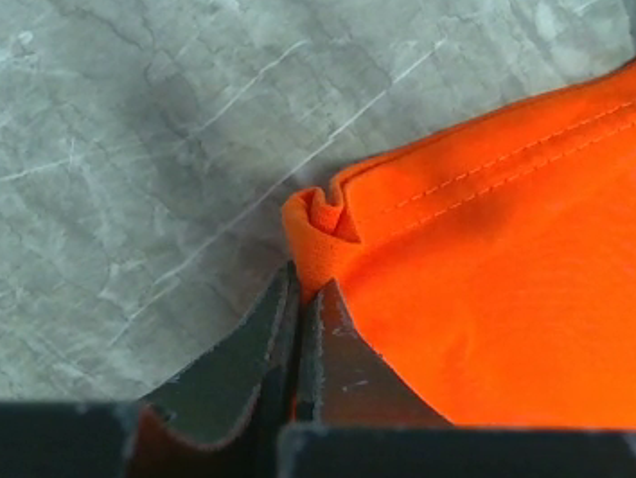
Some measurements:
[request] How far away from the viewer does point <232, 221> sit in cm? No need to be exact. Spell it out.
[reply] Seventeen centimetres
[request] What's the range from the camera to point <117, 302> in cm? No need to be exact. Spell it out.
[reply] Seventeen centimetres
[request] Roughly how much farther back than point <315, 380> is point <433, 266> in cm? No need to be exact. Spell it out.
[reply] Nine centimetres
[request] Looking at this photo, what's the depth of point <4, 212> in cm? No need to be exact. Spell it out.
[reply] Fifteen centimetres
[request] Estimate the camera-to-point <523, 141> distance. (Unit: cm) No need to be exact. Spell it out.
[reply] Eighteen centimetres
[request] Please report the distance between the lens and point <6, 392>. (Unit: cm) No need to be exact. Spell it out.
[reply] Seventeen centimetres
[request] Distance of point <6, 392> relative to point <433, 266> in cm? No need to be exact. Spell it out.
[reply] Eleven centimetres
